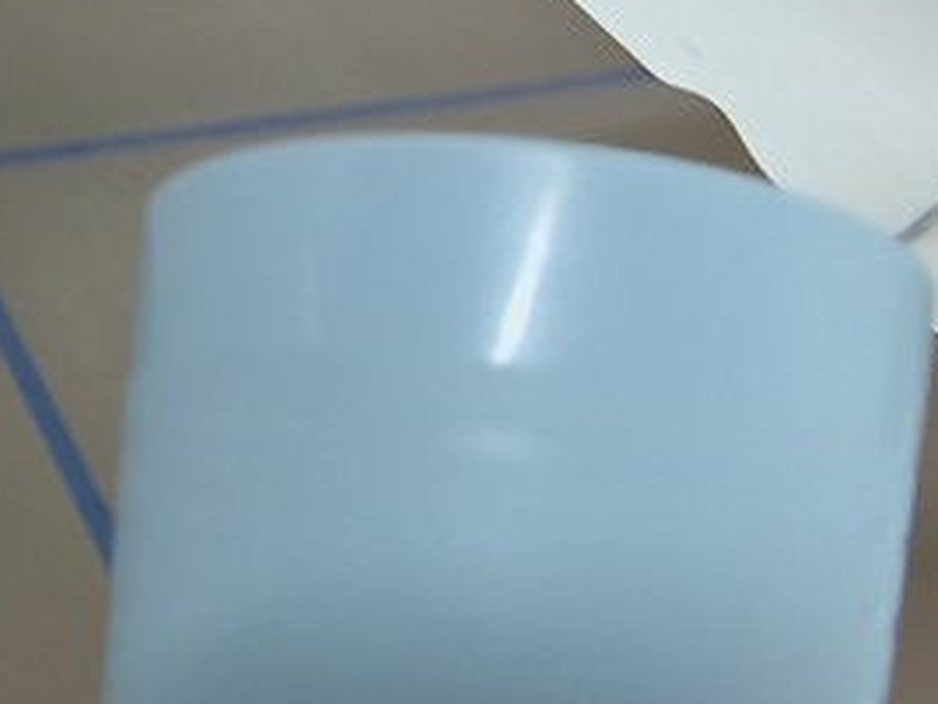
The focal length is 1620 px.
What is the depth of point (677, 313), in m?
0.117
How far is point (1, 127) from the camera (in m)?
0.713
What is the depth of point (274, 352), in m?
0.124
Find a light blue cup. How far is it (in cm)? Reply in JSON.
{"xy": [523, 439], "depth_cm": 11.4}
